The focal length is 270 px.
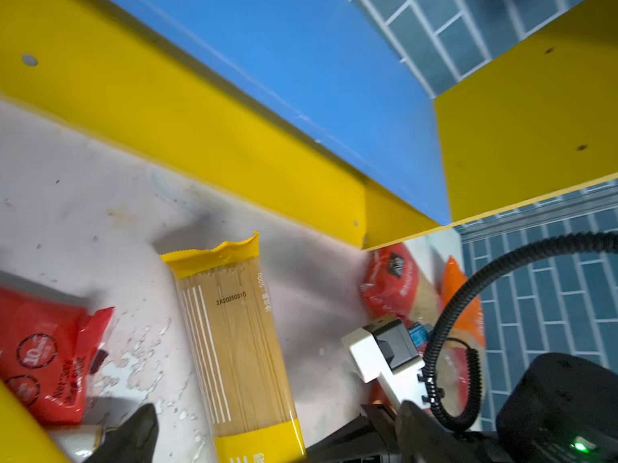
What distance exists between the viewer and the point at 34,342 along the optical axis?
15.3 centimetres

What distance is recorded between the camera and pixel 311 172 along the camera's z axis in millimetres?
429

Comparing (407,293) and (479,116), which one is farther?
(407,293)

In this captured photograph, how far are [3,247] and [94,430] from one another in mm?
142

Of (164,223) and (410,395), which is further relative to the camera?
(164,223)

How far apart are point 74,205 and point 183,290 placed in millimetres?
116

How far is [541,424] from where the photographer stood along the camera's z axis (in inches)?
5.84

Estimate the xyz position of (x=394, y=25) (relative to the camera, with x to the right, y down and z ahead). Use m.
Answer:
(0.121, -0.283, 0.450)

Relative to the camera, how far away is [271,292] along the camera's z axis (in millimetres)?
332

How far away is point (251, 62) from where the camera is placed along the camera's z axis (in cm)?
19.8

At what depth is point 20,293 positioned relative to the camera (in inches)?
6.73

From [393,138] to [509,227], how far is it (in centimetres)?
68.3

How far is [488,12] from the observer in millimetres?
435

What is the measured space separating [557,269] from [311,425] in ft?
2.413

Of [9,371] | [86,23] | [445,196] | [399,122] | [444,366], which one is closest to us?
[9,371]

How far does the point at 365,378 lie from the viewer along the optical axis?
18.5cm

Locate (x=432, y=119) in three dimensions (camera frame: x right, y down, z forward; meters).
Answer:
(0.179, -0.153, 0.447)

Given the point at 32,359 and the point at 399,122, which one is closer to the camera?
the point at 32,359

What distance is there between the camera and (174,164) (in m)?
0.277

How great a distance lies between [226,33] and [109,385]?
0.864 feet

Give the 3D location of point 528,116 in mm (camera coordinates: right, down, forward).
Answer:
(256, -124, 371)

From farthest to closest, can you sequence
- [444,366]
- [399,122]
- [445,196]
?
[444,366] → [445,196] → [399,122]

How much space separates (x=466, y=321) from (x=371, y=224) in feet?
1.018
